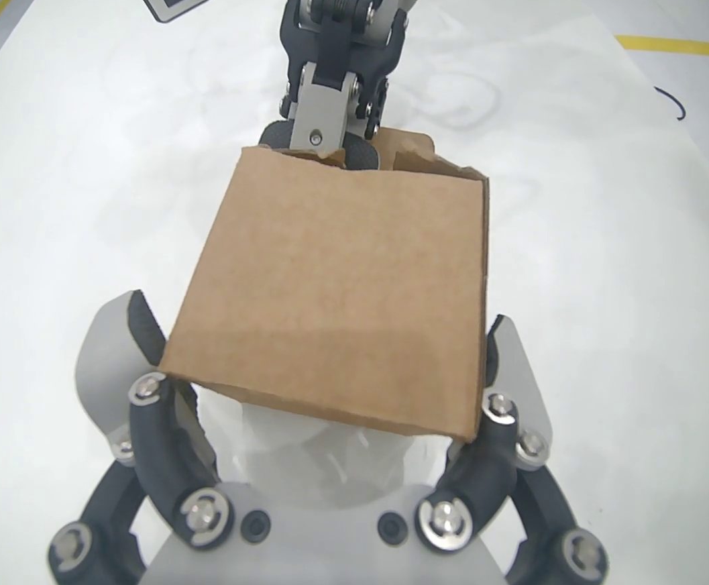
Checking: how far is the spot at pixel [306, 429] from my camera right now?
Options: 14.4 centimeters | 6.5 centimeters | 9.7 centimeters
14.4 centimeters
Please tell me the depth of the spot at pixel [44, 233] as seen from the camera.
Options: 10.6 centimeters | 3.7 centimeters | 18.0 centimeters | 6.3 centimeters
18.0 centimeters
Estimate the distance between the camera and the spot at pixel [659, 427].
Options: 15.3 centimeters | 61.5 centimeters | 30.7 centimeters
15.3 centimeters
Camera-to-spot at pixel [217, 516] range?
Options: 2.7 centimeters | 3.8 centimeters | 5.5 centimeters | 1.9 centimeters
5.5 centimeters
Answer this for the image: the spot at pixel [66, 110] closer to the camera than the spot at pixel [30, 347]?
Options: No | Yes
No
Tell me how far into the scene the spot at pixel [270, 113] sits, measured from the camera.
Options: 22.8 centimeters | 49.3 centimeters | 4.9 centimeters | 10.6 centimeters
22.8 centimeters
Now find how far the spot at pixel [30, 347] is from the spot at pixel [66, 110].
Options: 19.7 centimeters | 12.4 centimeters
19.7 centimeters
